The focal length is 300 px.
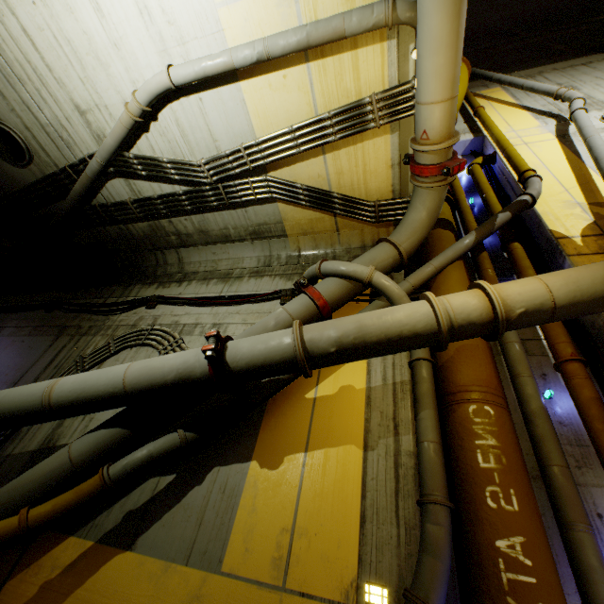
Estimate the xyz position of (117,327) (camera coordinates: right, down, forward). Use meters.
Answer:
(-3.75, 0.53, 6.13)

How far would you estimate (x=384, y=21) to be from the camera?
3.52 metres

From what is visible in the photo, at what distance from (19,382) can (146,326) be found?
2.47 meters

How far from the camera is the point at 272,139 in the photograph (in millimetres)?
4805

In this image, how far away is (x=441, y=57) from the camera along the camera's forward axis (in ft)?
11.2

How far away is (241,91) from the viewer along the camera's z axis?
4.53m

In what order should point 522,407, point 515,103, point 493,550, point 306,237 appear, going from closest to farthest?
point 493,550
point 522,407
point 306,237
point 515,103

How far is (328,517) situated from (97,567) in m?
2.53

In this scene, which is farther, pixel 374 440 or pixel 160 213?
pixel 160 213

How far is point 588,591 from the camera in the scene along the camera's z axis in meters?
2.37

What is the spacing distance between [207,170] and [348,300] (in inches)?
136

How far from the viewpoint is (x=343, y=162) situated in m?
5.00

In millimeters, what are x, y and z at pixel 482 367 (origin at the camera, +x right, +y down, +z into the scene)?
(2100, 762, 3510)

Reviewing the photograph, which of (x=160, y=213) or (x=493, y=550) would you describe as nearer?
(x=493, y=550)

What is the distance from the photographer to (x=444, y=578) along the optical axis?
2381mm

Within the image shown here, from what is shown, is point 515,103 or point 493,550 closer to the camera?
point 493,550

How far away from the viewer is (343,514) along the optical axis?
303 centimetres

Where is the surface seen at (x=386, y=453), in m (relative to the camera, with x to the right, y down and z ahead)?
(0.93, 1.67, 3.33)

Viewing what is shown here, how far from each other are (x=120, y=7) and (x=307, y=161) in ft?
10.4

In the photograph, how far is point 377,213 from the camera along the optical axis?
5395 millimetres

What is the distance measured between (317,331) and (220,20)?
4296 mm

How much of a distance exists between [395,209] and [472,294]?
271 centimetres

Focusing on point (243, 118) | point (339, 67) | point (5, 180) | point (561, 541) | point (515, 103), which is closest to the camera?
point (561, 541)
